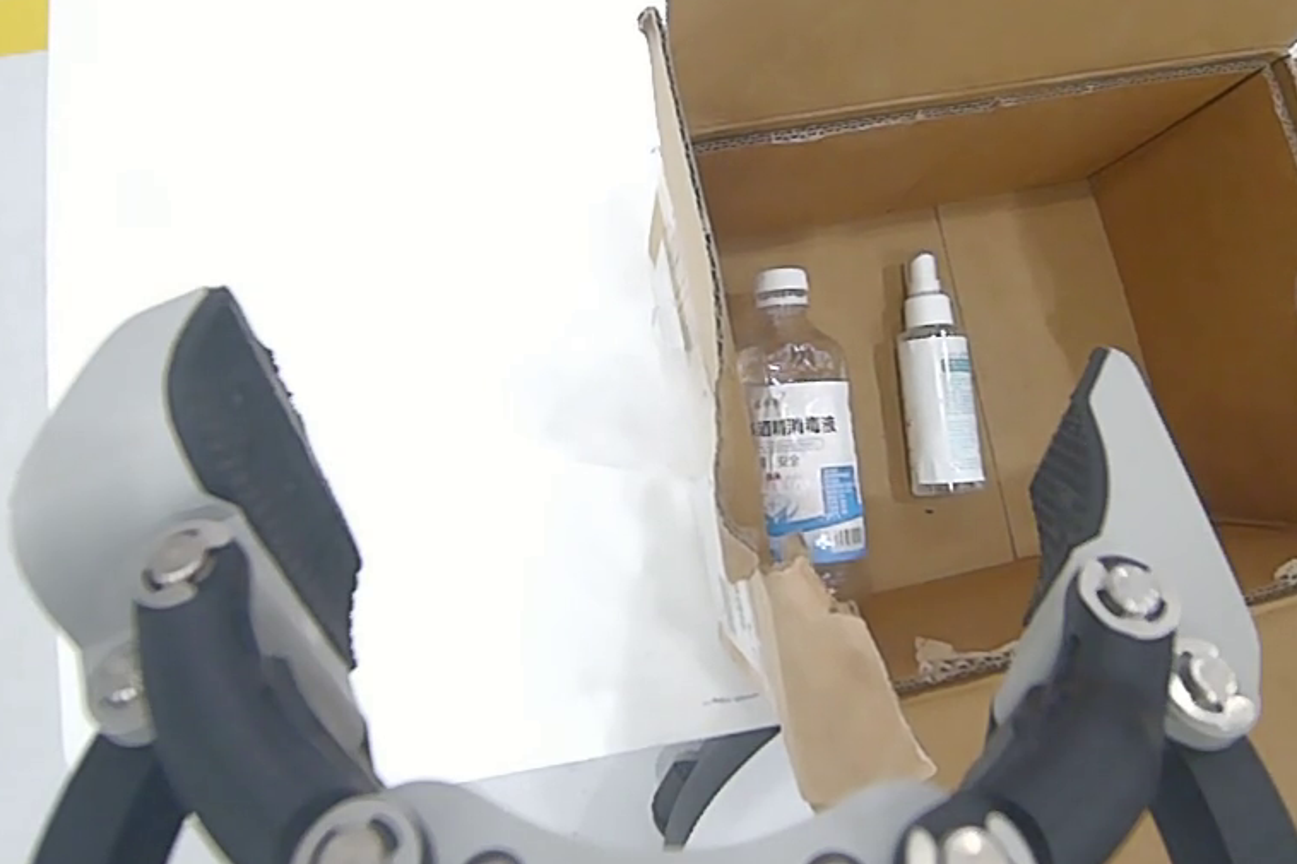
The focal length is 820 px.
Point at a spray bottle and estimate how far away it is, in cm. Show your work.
Location: (938, 409)
Opposite edges: (923, 252), (950, 493)
Span in pixels = sqrt((950 - 923)^2 + (493 - 252)^2) = 243 px
Actual span ≈ 14.0 cm
Distance from the camera = focal length * actual span / span in pixels = 820 * 14.0 / 243 = 47.2 cm
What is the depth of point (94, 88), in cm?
48.6
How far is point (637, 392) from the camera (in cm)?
48.4
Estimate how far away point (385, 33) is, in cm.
51.0
